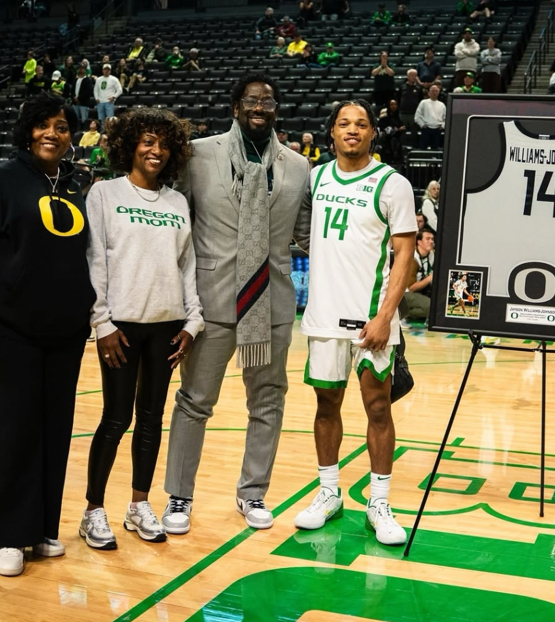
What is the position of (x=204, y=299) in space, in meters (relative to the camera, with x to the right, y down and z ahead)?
(-0.28, -0.04, 3.44)

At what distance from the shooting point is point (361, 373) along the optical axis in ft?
11.1

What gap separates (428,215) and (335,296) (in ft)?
20.5

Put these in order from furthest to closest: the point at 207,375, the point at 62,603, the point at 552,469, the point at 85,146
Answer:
1. the point at 85,146
2. the point at 552,469
3. the point at 207,375
4. the point at 62,603

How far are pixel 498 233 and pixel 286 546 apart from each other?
1.41 m

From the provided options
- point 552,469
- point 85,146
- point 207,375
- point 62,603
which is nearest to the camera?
point 62,603

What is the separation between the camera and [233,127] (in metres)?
3.50

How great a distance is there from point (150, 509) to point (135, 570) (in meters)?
0.37

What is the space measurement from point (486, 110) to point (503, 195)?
314 mm

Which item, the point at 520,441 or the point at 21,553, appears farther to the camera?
the point at 520,441

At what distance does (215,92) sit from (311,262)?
12.0 m

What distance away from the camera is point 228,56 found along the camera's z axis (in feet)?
55.7

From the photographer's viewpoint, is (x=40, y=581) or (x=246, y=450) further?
(x=246, y=450)

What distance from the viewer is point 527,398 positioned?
5958 mm

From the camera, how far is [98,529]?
3342mm

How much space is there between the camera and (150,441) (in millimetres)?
3365

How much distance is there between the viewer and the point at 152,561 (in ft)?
10.6

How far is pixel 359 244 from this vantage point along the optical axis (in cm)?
333

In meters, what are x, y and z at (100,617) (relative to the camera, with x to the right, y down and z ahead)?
(-0.55, 0.95, 2.77)

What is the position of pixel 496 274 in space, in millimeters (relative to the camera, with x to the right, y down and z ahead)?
(785, -131, 3176)

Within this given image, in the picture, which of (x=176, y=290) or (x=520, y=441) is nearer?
(x=176, y=290)

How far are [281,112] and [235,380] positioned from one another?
8.10 metres

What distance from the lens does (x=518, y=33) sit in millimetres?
15132
